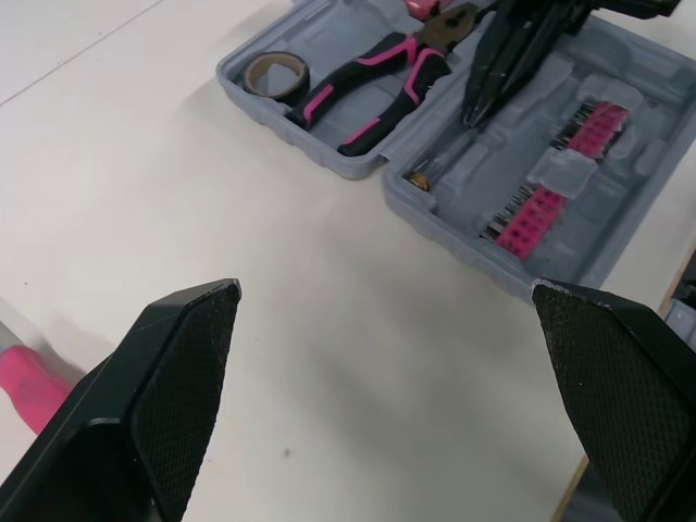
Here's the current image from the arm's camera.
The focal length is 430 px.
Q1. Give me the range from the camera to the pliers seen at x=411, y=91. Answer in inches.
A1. 10.1in.

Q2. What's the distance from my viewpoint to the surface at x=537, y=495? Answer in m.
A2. 0.182m.

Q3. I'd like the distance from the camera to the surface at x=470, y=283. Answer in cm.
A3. 22.1cm.

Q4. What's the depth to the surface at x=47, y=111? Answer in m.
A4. 0.272m.

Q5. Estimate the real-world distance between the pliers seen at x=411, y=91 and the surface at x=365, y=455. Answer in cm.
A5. 20.2cm.

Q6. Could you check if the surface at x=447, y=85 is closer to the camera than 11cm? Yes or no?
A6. No.

